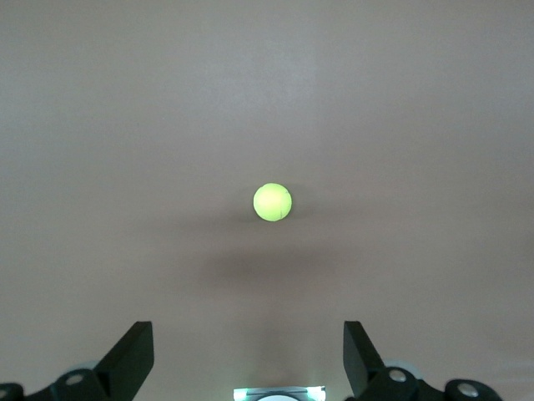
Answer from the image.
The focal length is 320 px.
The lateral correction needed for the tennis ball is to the right.
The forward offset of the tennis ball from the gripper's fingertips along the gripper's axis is 38.1 cm.
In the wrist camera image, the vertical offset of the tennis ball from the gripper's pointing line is 3.2 cm up.
